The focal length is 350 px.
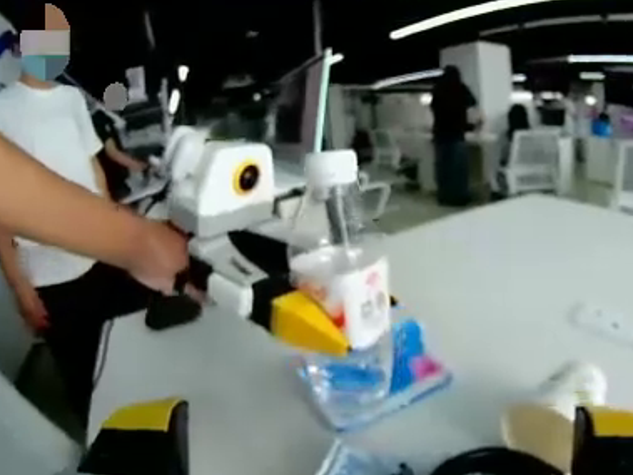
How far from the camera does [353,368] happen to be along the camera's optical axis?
219mm

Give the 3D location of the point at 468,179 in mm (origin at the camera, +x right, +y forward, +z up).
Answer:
(1464, 3194, 578)

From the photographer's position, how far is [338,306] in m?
0.194

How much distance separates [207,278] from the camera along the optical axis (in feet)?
0.765

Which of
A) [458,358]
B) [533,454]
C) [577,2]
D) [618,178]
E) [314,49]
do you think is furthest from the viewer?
[577,2]

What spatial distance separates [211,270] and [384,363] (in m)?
0.131

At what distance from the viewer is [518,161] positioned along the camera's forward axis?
2414 millimetres

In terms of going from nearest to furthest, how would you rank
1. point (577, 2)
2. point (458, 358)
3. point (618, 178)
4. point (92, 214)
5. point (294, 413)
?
point (92, 214), point (294, 413), point (458, 358), point (618, 178), point (577, 2)

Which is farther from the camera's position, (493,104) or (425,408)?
(493,104)

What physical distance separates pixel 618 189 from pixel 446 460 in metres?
2.004

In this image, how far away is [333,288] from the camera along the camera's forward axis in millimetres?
194

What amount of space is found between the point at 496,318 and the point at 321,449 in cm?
26.9

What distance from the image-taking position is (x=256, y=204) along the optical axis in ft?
0.880

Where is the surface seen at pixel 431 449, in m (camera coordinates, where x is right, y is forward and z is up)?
(0.085, 0.234, -0.168)

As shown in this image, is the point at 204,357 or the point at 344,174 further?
the point at 204,357

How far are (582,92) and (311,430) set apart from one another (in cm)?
470.0

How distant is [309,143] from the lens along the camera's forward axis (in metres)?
0.644

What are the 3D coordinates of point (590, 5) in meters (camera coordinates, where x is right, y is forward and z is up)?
(3.390, 2.841, 3.186)

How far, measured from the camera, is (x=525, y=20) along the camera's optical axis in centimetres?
381.3

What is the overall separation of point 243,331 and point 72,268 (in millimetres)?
660

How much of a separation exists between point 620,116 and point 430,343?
3.231m

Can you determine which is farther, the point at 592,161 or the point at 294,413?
the point at 592,161

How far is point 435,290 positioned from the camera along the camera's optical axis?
48.7 cm
